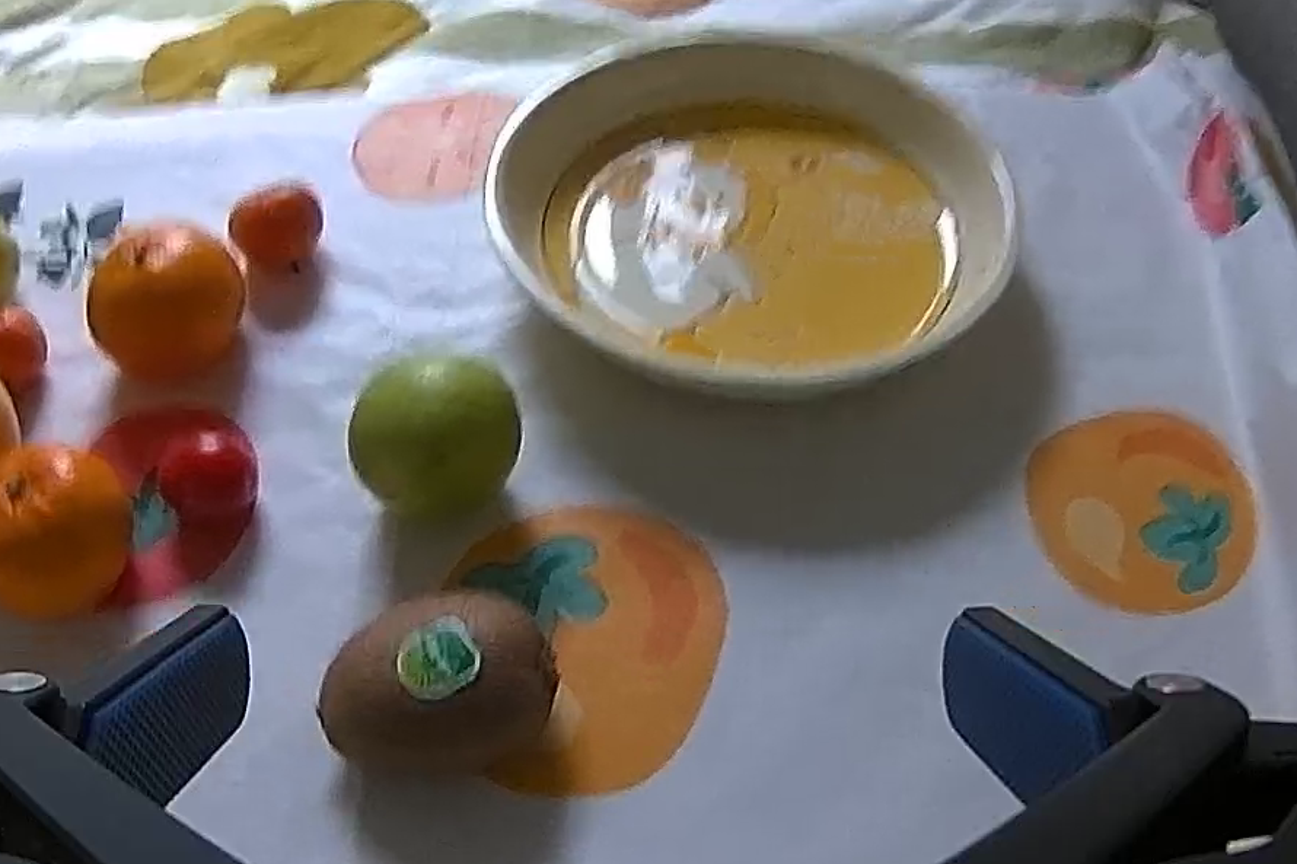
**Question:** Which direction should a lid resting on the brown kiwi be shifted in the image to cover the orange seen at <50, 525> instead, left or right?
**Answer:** Left.

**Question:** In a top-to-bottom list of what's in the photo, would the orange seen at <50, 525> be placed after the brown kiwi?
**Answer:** No.

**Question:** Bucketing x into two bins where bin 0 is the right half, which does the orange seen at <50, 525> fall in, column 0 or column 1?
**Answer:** Column 1.

